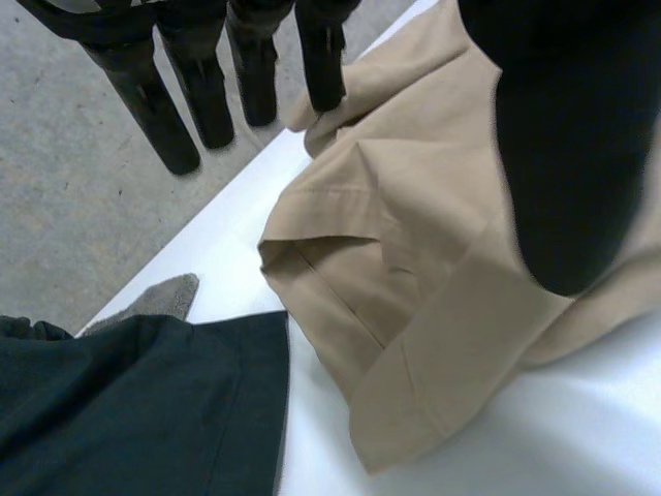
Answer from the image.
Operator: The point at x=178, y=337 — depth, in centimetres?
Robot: 29.7 cm
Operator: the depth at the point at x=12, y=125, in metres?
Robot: 0.501 m
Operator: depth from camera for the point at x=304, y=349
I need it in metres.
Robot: 0.256 m
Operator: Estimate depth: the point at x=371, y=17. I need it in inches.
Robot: 28.3 in
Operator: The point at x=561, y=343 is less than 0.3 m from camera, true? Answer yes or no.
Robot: yes
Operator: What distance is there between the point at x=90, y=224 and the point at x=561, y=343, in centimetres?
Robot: 60.2 cm
